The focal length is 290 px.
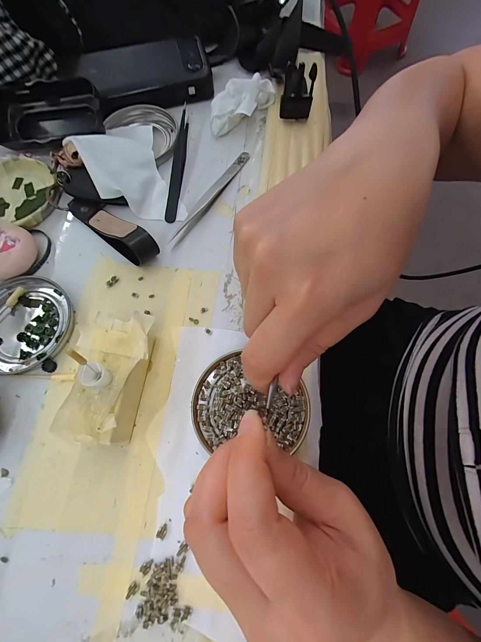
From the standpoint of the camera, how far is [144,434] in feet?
0.674

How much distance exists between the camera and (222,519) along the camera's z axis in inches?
4.33

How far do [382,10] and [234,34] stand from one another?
230.7 centimetres

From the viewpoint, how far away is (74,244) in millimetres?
260

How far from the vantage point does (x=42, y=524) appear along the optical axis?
190 millimetres

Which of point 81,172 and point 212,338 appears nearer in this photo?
point 212,338

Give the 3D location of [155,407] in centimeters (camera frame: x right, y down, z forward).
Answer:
(-6.1, 6.2, 21.0)

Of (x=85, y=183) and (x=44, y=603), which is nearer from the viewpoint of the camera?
(x=44, y=603)

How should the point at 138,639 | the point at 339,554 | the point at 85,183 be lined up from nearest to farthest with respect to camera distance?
the point at 339,554 < the point at 138,639 < the point at 85,183

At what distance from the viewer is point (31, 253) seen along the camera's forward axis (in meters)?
0.252

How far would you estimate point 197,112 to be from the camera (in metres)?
0.310

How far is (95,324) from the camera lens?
199mm

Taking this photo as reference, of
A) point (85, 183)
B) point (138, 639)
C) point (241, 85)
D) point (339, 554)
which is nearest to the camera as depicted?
point (339, 554)

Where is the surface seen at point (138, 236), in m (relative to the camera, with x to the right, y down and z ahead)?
(-0.081, -0.067, 0.231)

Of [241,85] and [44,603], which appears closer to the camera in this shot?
[44,603]

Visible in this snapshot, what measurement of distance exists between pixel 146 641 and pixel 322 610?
141 millimetres

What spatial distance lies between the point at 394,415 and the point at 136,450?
242 millimetres

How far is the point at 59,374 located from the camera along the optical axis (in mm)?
220

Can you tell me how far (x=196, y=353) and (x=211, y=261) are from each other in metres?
0.082

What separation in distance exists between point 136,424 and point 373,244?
0.619 feet

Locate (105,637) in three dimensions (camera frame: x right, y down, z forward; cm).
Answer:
(-7.9, 18.5, 17.0)

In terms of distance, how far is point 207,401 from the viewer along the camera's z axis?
21.4cm

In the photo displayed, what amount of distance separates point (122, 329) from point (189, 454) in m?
0.097
